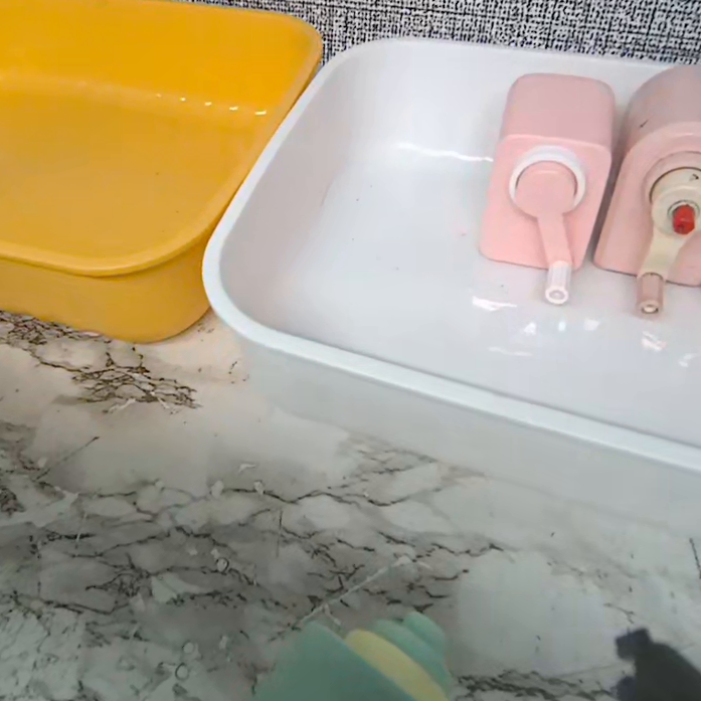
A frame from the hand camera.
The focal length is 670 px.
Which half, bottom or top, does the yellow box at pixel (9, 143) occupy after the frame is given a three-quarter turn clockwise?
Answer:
bottom
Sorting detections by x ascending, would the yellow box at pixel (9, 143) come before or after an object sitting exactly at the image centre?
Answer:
before
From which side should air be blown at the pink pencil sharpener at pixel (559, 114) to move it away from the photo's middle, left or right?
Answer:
left
